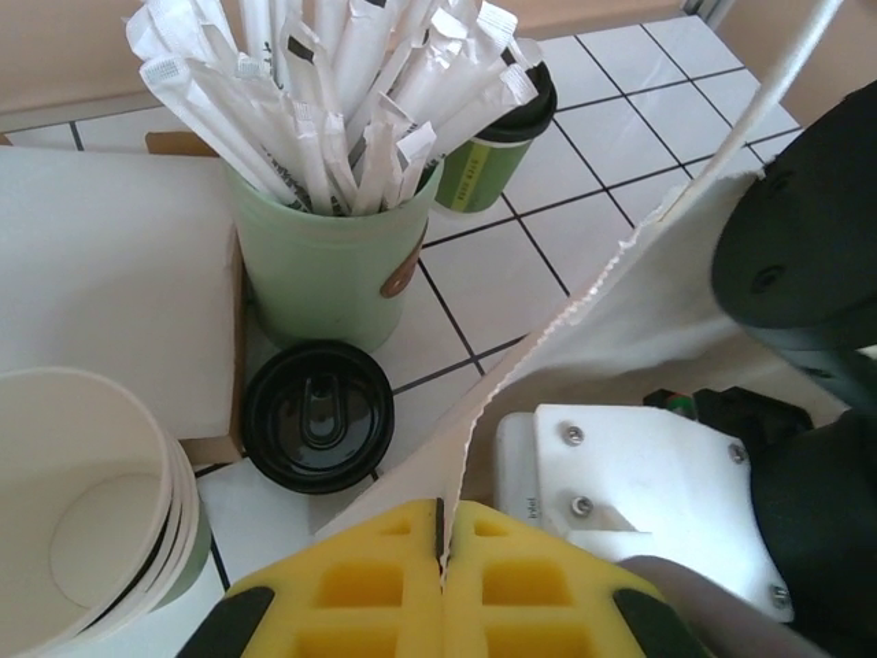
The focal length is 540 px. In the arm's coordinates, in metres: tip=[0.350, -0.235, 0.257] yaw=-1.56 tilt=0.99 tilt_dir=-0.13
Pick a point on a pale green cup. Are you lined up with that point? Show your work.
Pale green cup: pixel (322, 273)
Where the gripper would land if it went straight down: (345, 600)
Offset right in the image ≈ -0.031 m
Offset up in the image ≈ 0.144 m
Image right, in the arm's axes = (cos(yaw), sin(yaw)) = (cos(-1.56), sin(-1.56)) = (0.011, -1.000)
Image up, in the arm's axes = (-sin(yaw), cos(yaw)) = (1.000, 0.011)
Move = offset right × image right + offset up × image up = -0.031 × (0.011, -1.000) + 0.144 × (1.000, 0.011) = (0.144, 0.033) m
New position = tip + move = (0.350, -0.235) + (0.144, 0.033) = (0.494, -0.202) m
Length of the move = √(0.144² + 0.033²) = 0.148 m
Lined up (within 0.02 m)? 0.148 ≥ 0.02, so no
